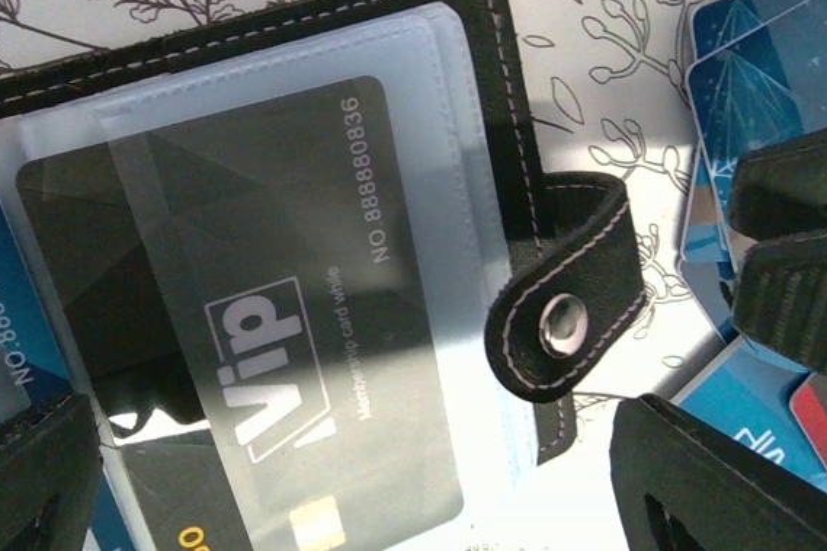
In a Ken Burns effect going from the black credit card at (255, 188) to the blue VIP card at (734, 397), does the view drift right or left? Right.
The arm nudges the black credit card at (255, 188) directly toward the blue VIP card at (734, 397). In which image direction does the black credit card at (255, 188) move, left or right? Right.
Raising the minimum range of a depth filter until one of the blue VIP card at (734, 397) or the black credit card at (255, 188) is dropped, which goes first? The black credit card.
